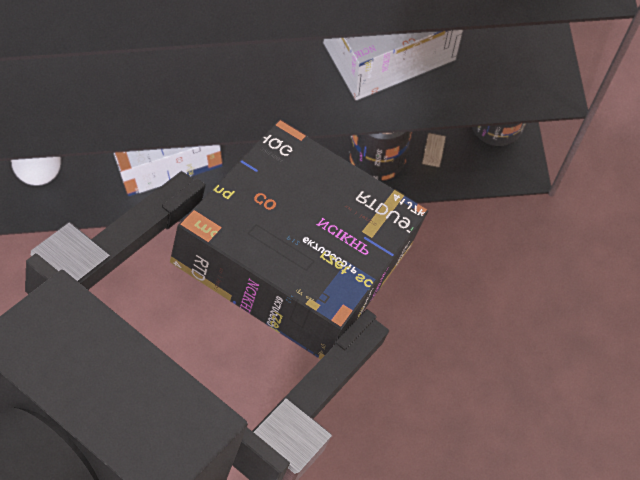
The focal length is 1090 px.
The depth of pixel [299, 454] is 0.396 meters.
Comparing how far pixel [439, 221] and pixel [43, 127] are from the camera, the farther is pixel [439, 221].
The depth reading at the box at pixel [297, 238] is 0.448 meters.
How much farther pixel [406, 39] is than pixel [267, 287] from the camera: 0.677 meters.
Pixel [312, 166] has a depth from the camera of 0.474 meters.
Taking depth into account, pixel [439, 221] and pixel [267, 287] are 0.900 meters apart.
